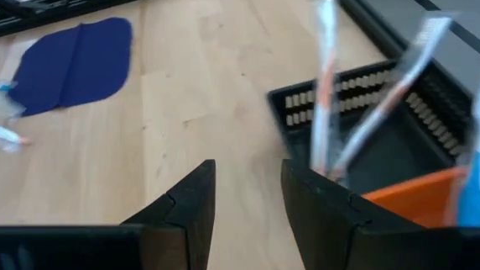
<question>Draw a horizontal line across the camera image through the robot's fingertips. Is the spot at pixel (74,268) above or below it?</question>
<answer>below</answer>
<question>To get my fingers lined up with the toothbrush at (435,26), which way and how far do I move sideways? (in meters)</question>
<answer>0.181 to the right</answer>
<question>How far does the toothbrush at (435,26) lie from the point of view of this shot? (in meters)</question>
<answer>0.241</answer>
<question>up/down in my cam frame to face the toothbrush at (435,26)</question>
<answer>up</answer>
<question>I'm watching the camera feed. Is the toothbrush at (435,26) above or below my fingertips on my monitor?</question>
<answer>above</answer>
